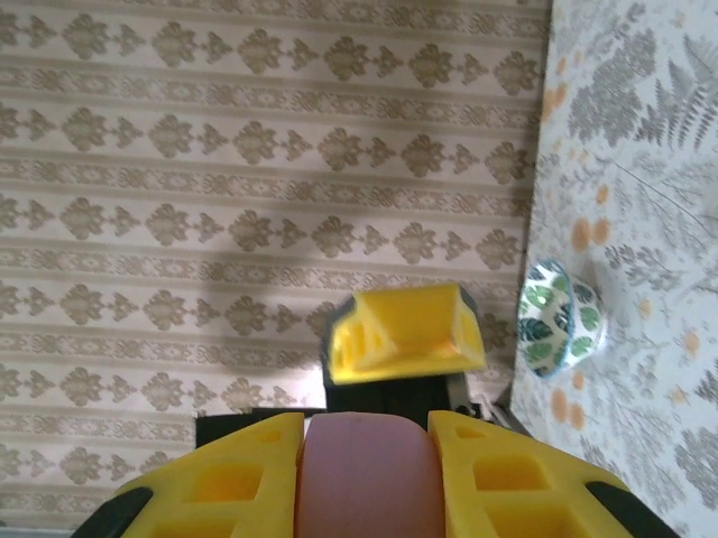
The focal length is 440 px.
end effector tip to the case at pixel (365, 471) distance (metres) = 0.02
